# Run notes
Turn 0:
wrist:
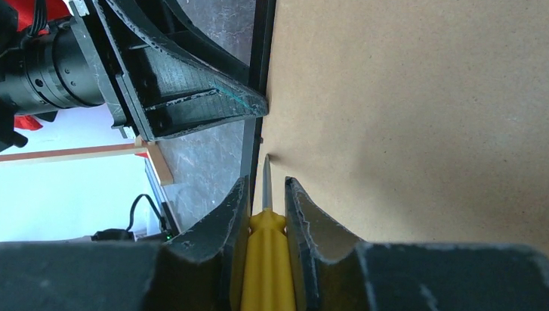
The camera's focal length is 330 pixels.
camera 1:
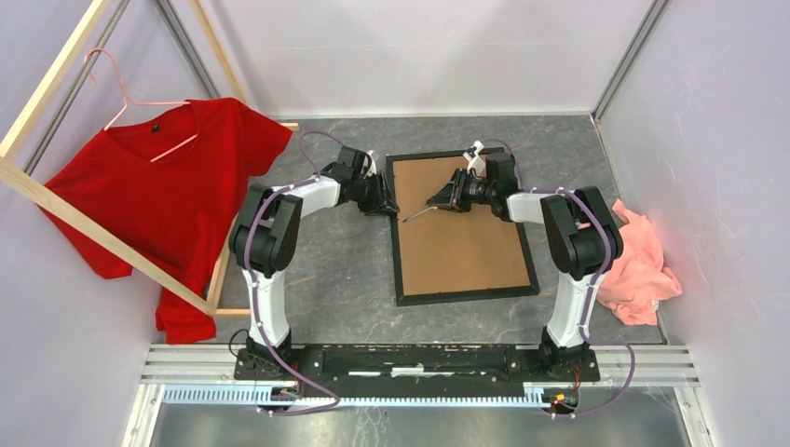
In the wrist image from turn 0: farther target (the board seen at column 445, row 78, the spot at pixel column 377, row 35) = the spot at pixel column 377, row 35
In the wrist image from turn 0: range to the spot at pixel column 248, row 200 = 11.7 cm
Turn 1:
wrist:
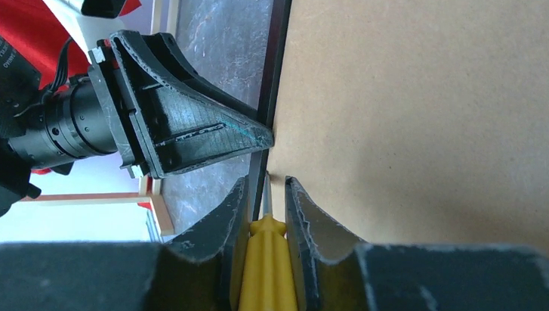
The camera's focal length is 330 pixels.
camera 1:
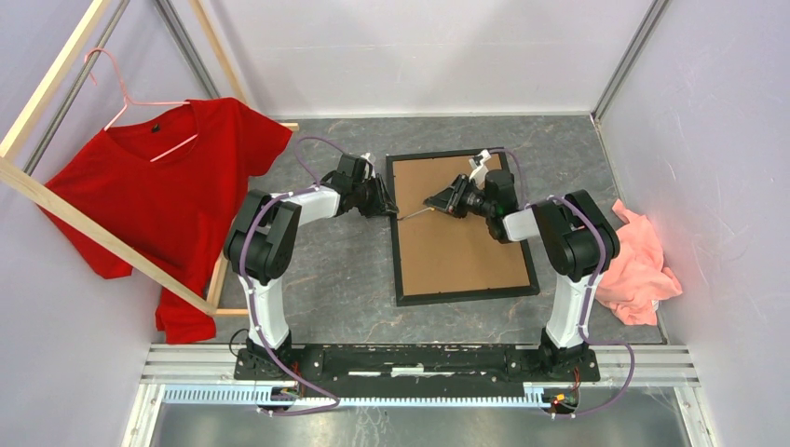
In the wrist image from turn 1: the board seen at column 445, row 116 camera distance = 12.1 cm
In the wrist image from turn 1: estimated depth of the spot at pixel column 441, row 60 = 12.2 cm
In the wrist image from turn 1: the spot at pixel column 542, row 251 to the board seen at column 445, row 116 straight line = 5.2 cm
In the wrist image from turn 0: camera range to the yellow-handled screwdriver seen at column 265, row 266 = 10.0 cm
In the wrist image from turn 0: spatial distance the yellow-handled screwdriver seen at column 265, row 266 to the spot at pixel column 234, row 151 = 24.0 cm
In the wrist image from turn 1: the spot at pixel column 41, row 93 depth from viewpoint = 23.5 cm
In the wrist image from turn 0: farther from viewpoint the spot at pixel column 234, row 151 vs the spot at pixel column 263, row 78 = the spot at pixel column 234, row 151
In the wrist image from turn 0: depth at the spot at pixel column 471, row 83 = 10.9 cm
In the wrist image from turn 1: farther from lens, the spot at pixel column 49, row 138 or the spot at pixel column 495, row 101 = the spot at pixel column 49, row 138
